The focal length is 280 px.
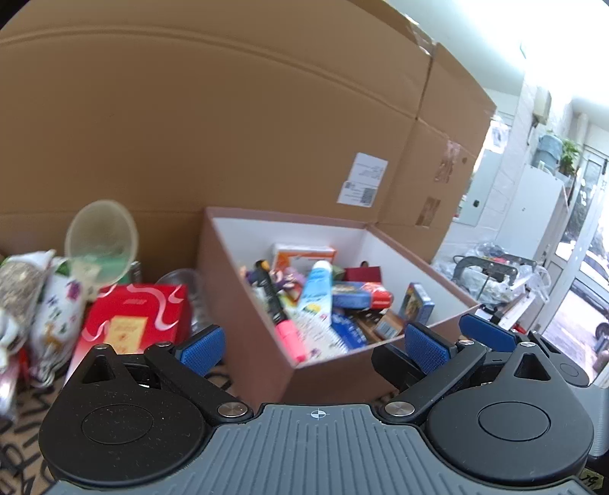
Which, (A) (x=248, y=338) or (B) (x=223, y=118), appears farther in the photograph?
(B) (x=223, y=118)

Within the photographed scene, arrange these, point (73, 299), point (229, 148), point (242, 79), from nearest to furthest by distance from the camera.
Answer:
point (73, 299) < point (242, 79) < point (229, 148)

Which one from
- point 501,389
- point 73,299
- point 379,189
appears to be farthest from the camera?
point 379,189

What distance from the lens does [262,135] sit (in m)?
0.338

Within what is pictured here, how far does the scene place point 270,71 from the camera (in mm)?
293

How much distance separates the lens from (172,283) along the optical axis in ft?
0.981

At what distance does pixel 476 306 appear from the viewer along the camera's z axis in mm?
338

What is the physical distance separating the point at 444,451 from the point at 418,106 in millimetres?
529

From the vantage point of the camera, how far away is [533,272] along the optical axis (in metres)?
0.808

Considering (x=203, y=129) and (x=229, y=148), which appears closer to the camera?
(x=203, y=129)

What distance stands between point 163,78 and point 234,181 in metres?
0.166

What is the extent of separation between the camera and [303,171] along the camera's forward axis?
0.401 meters

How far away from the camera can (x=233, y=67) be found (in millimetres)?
269

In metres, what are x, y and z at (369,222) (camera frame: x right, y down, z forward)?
(0.102, -0.068, 0.536)

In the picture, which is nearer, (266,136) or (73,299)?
(73,299)

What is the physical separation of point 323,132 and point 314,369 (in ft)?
1.063

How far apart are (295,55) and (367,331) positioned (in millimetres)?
375

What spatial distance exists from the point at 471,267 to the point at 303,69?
600mm

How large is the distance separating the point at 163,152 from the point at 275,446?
13.09 inches

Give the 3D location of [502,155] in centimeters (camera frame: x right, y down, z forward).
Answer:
(66.0, -36.5, 80.7)

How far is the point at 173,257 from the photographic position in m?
0.360

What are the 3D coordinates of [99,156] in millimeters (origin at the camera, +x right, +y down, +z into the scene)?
(-247, -117, 240)

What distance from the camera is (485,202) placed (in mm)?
877
